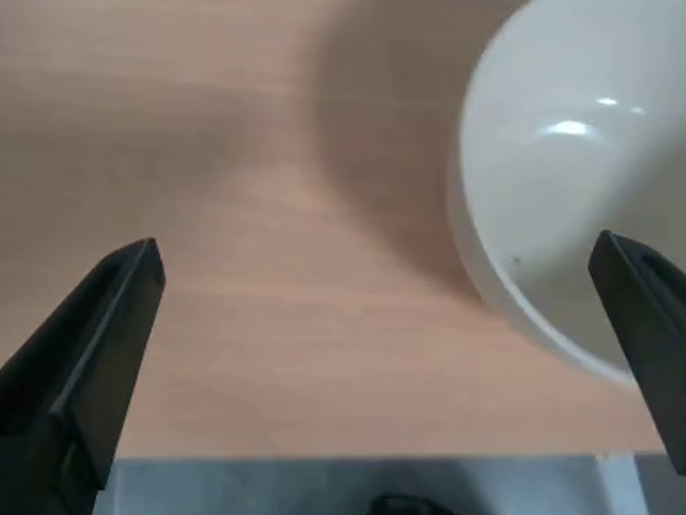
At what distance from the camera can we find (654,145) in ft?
0.86

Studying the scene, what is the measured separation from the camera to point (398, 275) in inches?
9.82

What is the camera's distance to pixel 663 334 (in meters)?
0.10

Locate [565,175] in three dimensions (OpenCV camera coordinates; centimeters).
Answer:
(10.1, -3.7, 26.7)

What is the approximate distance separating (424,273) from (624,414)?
109 millimetres

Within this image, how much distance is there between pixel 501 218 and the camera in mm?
257

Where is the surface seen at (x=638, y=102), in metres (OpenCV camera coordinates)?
(0.128, -0.067, 0.256)

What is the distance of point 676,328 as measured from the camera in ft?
0.32

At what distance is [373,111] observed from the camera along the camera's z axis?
0.26 meters

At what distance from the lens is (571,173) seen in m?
0.27

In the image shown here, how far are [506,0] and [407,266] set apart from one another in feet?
0.47

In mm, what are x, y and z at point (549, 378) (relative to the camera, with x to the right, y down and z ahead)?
(90, 53, 253)

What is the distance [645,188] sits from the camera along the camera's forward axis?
267 mm

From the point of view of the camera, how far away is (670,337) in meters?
0.10
